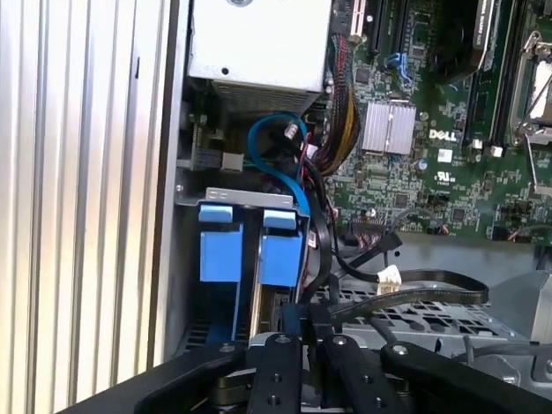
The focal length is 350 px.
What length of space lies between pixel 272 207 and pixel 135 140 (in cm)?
19.5

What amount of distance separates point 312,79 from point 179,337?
0.609ft

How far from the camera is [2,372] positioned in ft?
1.07

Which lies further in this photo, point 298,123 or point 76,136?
point 76,136

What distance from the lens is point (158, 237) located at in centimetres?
16.4

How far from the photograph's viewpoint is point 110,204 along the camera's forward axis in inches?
12.54

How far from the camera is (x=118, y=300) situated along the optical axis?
0.33 m

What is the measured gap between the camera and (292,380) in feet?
0.29

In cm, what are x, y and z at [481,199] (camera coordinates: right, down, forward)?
(19.4, -0.7, 32.7)

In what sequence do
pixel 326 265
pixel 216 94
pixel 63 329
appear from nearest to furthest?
pixel 216 94 < pixel 326 265 < pixel 63 329

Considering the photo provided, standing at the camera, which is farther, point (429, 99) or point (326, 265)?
point (429, 99)

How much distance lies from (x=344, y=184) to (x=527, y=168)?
15.9 centimetres

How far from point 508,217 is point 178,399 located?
13.60 inches

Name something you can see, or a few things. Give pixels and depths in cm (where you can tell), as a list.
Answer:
- dark perforated drive cage [433,323]: 27.3 cm
- disk wire [407,294]

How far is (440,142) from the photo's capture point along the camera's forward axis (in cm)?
31.6

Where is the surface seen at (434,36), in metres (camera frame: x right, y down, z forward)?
(0.138, -0.149, 0.303)

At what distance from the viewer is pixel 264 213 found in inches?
7.14

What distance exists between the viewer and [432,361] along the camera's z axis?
9.9 centimetres
